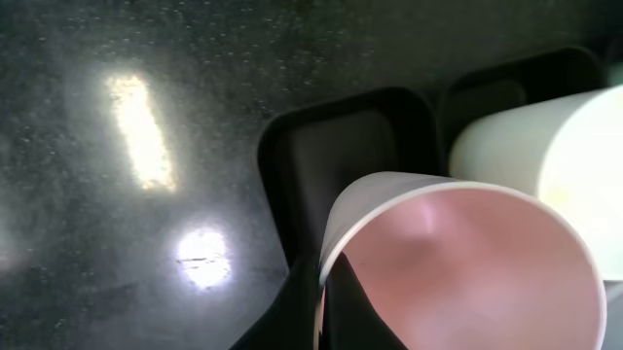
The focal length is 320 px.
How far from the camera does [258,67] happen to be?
18.4 centimetres

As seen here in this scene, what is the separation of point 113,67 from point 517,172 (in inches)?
8.25

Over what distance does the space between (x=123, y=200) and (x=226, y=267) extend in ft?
0.23

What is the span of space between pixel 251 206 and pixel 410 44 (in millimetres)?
141

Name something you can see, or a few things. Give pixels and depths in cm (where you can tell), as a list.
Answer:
- black tray [321, 157]: 19.5 cm
- white cup [526, 146]: 13.6 cm
- pink cup [457, 263]

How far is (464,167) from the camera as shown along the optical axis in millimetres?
180

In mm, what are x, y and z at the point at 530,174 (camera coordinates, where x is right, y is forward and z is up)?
(94, 131, 0)

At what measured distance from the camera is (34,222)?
17.4 cm

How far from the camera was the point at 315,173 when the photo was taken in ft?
0.64

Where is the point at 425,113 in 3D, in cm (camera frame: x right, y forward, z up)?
(7.2, 18.7, 3.7)

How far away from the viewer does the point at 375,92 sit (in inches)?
7.70

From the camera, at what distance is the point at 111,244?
0.18m

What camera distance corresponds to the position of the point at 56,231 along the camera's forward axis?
0.18 m

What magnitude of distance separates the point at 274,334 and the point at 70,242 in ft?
0.57

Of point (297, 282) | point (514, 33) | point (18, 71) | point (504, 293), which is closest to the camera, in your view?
point (297, 282)

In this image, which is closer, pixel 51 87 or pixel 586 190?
pixel 586 190

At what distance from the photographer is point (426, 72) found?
0.652 feet

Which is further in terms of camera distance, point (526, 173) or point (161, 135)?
point (161, 135)
